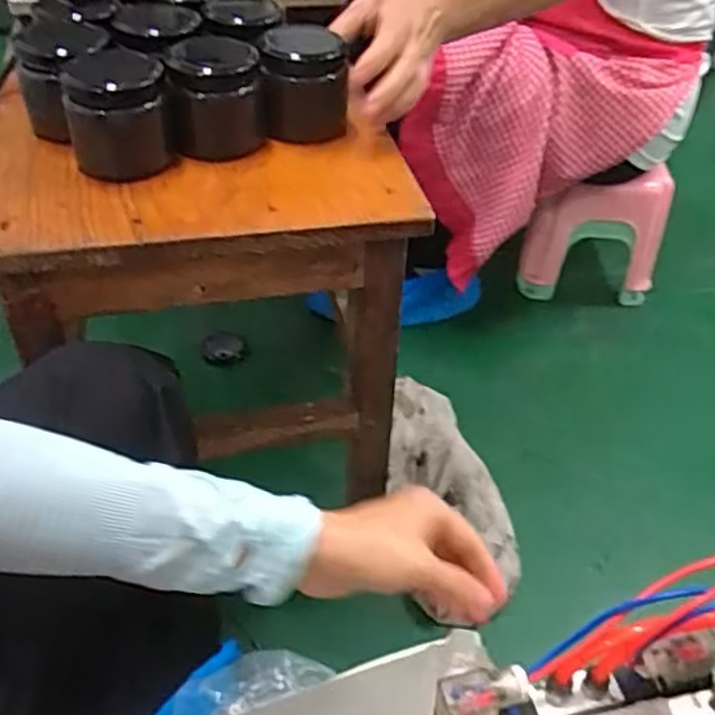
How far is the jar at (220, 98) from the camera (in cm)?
53.9
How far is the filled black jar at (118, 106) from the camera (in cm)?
51.6
